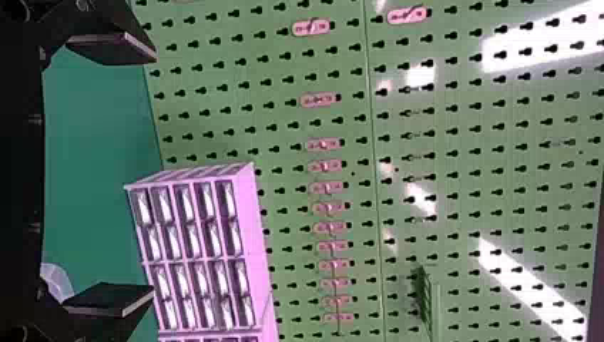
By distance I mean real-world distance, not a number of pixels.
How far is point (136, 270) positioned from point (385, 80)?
64.1 cm

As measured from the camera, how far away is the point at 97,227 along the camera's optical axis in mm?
514

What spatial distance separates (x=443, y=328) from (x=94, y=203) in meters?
0.832

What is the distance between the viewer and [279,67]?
0.667m

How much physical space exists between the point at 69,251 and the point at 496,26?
0.867m

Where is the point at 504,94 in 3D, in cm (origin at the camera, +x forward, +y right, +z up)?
(64.8, 43.3, 16.7)

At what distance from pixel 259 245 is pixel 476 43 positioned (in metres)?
0.637

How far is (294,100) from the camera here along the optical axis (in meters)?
0.696

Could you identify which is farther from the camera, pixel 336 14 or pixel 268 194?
pixel 268 194

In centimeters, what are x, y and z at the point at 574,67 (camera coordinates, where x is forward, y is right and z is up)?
(63.1, 56.6, 21.8)

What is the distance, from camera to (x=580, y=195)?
0.684 m

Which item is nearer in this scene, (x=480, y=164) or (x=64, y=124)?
(x=64, y=124)

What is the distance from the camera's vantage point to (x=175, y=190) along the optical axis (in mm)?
583

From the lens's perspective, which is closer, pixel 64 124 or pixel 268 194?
pixel 64 124

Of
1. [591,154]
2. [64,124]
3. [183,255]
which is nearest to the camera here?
[64,124]

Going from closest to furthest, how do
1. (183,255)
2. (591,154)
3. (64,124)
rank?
(64,124) → (183,255) → (591,154)

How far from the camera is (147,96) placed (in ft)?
2.272

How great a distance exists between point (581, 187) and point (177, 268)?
891mm

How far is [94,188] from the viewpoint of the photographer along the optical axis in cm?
51.4

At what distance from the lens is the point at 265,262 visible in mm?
749

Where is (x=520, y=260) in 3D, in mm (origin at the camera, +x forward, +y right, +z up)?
(725, 522, -207)

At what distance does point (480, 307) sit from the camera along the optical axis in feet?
2.484

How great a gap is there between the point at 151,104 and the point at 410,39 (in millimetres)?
588
